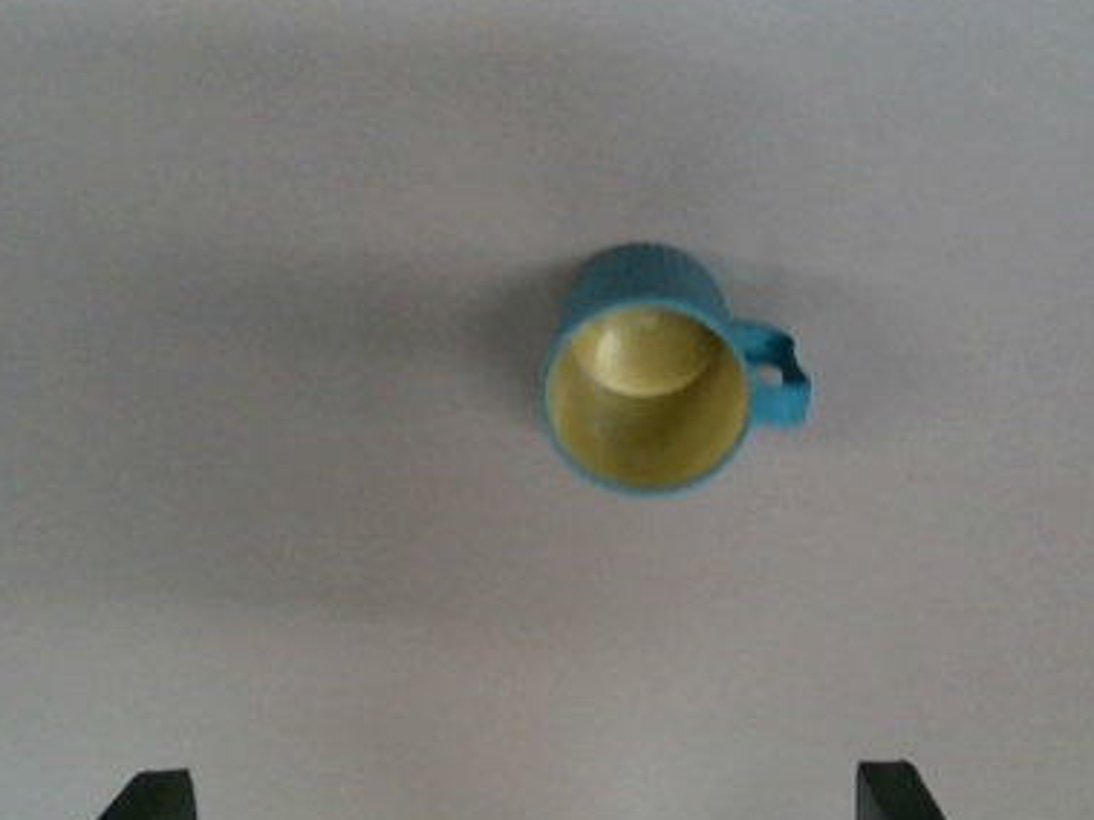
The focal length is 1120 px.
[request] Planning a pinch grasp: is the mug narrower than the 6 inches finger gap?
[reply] yes
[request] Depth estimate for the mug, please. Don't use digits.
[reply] twenty inches
